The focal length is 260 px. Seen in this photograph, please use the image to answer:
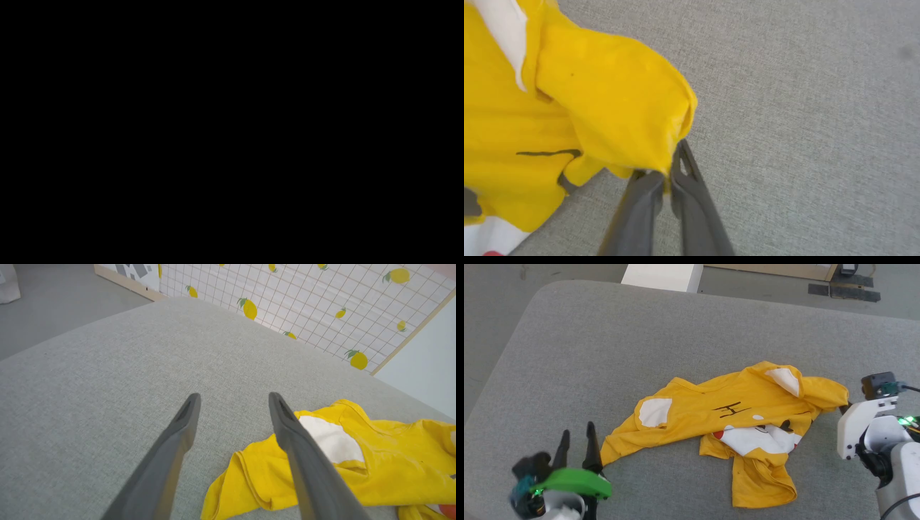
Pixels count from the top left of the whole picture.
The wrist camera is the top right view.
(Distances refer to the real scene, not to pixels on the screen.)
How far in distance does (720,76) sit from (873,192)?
0.384 ft

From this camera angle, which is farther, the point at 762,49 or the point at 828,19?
the point at 828,19

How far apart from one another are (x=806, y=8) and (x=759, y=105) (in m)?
0.10

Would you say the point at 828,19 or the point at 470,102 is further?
the point at 828,19

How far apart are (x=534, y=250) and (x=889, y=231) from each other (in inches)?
7.95

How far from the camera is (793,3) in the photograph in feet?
0.69

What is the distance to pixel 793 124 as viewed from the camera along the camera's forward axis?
17.3cm

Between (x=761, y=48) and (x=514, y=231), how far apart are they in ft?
0.62

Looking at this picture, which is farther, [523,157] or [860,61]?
[860,61]

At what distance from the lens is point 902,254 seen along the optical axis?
0.16m

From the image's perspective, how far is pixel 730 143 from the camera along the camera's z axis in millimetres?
160

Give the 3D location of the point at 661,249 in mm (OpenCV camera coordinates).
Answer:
(-15, 63, 134)

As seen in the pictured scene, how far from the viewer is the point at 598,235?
0.13 metres

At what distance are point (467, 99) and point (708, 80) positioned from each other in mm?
146

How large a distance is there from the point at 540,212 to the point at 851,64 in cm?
22.5

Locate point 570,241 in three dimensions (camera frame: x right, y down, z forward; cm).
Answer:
(-6.4, 6.1, 13.0)

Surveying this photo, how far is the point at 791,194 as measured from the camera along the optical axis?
0.521ft

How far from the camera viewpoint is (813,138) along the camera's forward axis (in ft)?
0.57

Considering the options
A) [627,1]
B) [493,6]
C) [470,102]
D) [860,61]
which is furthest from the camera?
[860,61]

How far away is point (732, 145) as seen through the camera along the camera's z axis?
160 mm

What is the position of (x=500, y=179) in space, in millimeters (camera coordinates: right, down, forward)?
(-86, 24, 106)

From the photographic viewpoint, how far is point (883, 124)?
0.614 ft

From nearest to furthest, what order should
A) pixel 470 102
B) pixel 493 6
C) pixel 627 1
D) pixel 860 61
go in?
1. pixel 493 6
2. pixel 470 102
3. pixel 627 1
4. pixel 860 61
